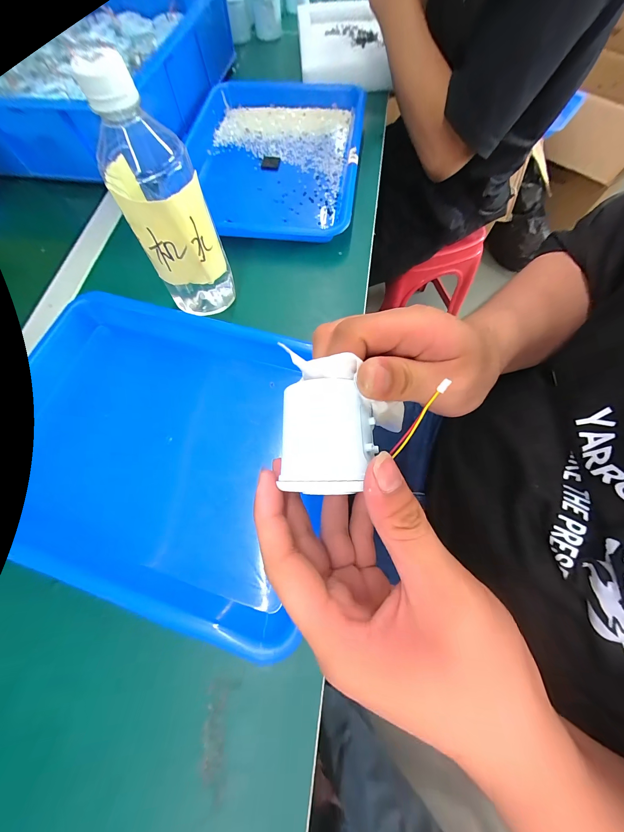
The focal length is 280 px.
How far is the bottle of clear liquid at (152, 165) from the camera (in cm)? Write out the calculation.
Endpoints: (94, 49), (209, 315)
Actual span ≈ 25.5 cm
Span in the image = √((209 - 94)² + (315 - 49)²) = 290 px
Distance from the camera = focal length · actual span / span in the image = 280 · 25.5 / 290 = 24.6 cm
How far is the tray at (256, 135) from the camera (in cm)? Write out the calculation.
Endpoints: (185, 143), (361, 143)
Actual span ≈ 25.2 cm
Span in the image = 361 - 185 = 176 px
Distance from the camera = focal length · actual span / span in the image = 280 · 25.2 / 176 = 40.1 cm
